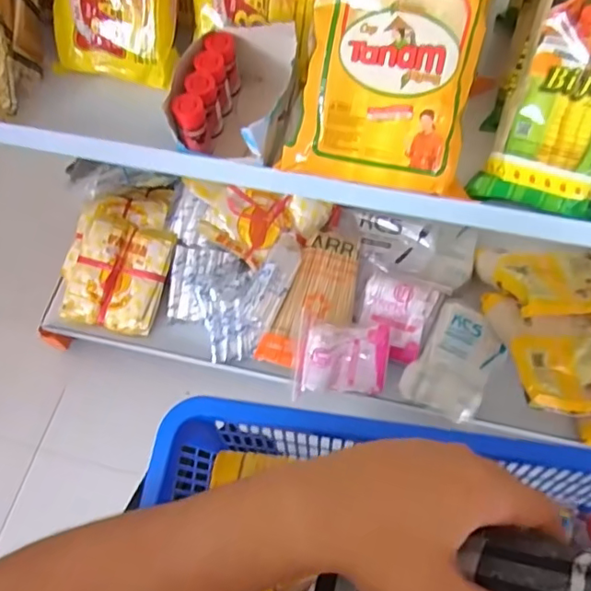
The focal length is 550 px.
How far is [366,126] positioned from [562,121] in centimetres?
14.2

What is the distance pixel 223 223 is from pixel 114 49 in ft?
1.163

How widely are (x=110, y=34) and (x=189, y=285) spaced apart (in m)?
0.433

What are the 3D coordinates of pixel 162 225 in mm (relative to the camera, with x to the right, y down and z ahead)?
(-214, -112, 878)

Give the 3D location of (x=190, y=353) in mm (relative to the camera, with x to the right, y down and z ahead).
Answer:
(-163, 89, 843)

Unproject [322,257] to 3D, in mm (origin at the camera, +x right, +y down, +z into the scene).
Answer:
(40, -56, 803)

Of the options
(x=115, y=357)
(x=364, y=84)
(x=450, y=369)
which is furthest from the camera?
(x=115, y=357)

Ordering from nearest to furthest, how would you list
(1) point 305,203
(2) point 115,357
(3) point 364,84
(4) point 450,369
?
(3) point 364,84, (4) point 450,369, (1) point 305,203, (2) point 115,357

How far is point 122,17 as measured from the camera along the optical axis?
462mm

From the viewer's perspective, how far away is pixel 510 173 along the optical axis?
41.2 centimetres

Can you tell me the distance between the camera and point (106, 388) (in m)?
0.932

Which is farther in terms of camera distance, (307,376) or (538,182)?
(307,376)

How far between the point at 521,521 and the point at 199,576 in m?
0.150

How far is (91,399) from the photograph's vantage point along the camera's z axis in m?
0.923

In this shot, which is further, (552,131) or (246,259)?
(246,259)

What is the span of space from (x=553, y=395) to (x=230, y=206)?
513mm

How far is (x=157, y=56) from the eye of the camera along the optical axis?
0.472m

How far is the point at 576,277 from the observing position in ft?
2.488

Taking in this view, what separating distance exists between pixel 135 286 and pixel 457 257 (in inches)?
19.43

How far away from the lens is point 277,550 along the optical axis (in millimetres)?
247

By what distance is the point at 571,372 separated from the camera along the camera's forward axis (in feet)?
2.415

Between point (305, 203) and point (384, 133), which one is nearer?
point (384, 133)

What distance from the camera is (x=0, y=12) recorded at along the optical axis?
0.444 m
